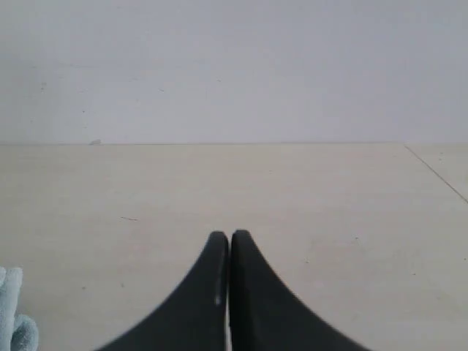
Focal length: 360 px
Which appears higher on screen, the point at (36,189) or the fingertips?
The point at (36,189)

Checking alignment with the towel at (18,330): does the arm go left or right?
Left

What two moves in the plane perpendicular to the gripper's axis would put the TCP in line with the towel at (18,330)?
Left 19.0 centimeters, down 18.6 centimeters

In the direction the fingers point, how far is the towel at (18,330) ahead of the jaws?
Around 15.2 centimeters

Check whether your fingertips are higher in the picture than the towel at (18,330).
Yes

